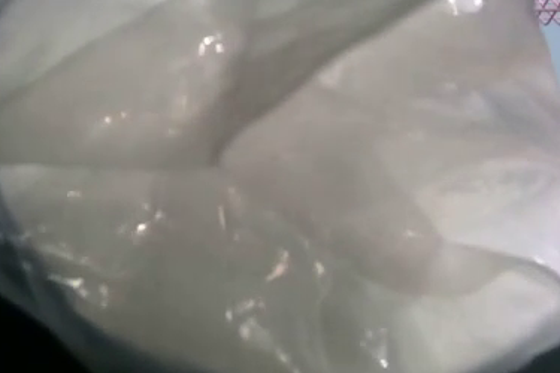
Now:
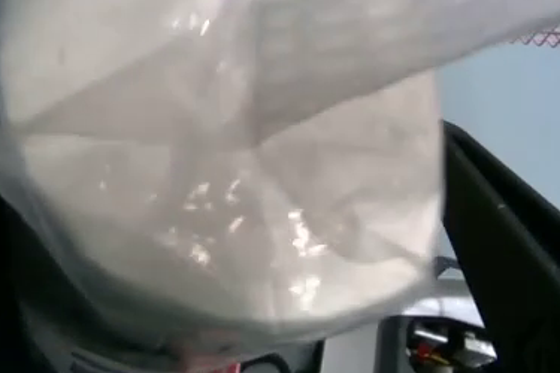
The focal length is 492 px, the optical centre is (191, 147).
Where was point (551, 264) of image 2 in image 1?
on the gripper
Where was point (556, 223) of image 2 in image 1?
on the gripper
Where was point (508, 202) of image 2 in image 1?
on the gripper
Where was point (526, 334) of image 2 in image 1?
on the gripper
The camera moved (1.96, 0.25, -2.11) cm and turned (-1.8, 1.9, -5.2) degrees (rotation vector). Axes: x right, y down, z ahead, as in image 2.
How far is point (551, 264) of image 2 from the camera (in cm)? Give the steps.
In image 1: it moves with the camera, so can't triangulate
Depth by eye ≈ 8.1 cm
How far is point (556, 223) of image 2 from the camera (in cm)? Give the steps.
In image 1: it moves with the camera, so can't triangulate
Depth by eye ≈ 8.9 cm
